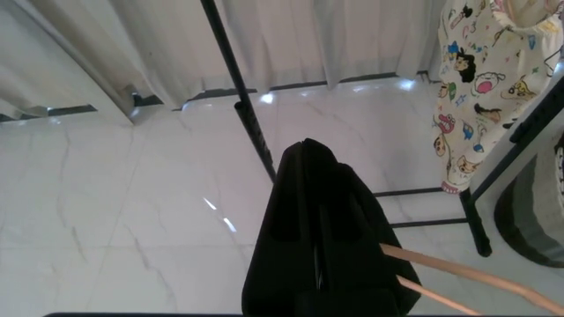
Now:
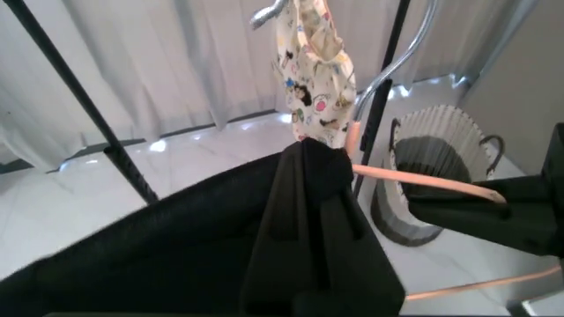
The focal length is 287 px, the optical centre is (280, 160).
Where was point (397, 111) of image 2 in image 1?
hidden
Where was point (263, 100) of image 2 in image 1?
[384, 62]
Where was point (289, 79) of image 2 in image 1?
[454, 43]
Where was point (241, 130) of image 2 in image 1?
[352, 92]
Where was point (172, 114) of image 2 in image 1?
[285, 67]
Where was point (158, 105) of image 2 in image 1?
[273, 57]
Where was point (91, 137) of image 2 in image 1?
[209, 83]
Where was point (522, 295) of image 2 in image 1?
out of view
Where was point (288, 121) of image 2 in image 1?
[411, 90]
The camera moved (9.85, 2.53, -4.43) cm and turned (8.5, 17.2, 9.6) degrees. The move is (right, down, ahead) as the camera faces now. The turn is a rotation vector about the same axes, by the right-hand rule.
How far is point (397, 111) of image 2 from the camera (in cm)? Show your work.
Match in image 1: hidden, so can't triangulate
Depth by eye ≈ 175.7 cm
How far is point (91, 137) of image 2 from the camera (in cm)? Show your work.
Match in image 1: (209, 83)
Lens distortion: small
With the camera's turn undone = (209, 83) rotated by (-8.5, -17.2, -9.6) degrees = (100, 142)
Disparity in x = 100 - 91 = 9 px, too small to triangulate
Depth by eye ≈ 159.3 cm
